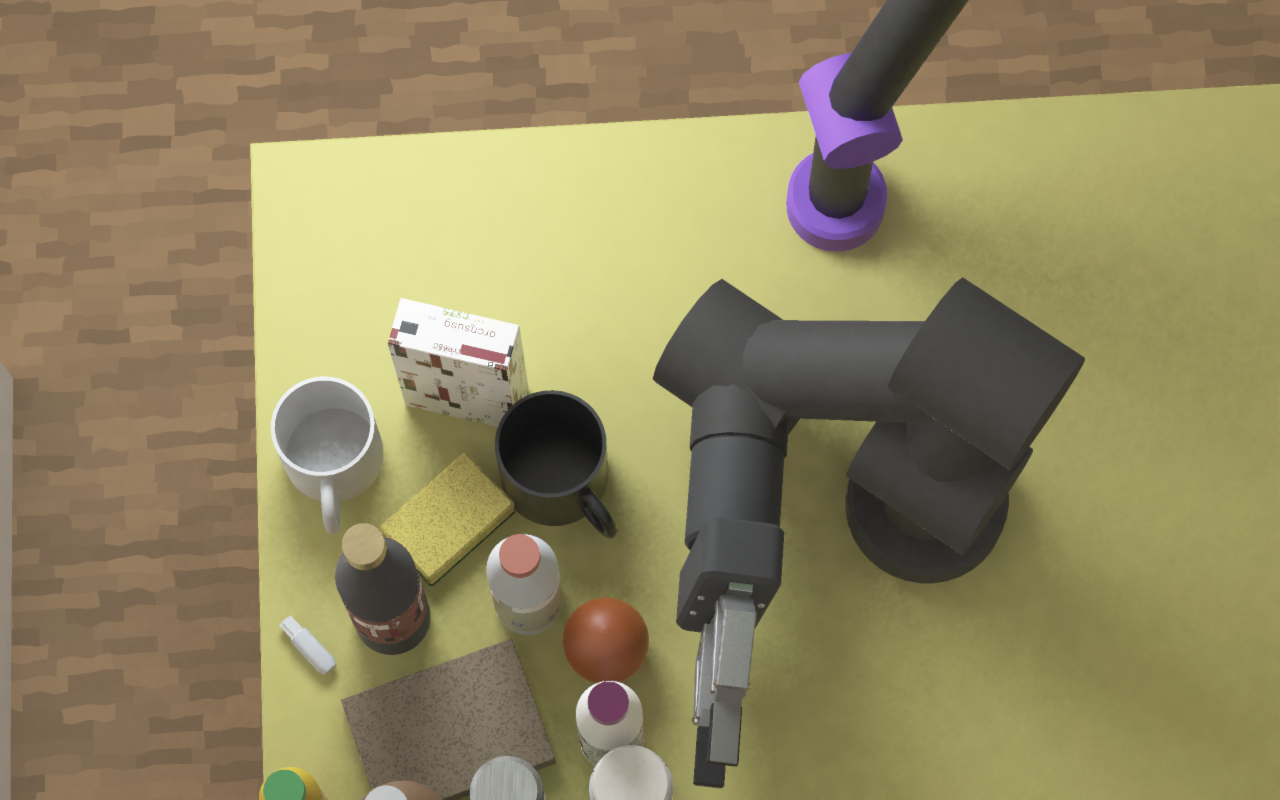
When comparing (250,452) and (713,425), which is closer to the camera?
(713,425)

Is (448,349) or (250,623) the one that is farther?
(250,623)

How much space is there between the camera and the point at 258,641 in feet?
9.29

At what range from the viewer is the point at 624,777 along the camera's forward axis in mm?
2065

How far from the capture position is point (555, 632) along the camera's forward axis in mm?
2214

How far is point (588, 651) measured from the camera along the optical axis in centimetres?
214.7

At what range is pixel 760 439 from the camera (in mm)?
2121

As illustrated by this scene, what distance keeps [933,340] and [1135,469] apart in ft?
1.13

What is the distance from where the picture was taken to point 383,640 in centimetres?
216.0

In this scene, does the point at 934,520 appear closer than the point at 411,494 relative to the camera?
Yes

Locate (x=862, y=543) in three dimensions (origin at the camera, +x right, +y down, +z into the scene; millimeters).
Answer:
(174, 112, 2208)

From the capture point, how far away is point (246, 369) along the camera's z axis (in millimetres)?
2918

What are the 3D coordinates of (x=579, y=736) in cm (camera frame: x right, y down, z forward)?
(-4.6, 25.3, 212.9)

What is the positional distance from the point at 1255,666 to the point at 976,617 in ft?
0.72

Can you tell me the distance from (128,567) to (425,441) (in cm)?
70.1

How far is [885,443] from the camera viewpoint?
6.839ft

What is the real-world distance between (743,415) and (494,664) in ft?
0.91
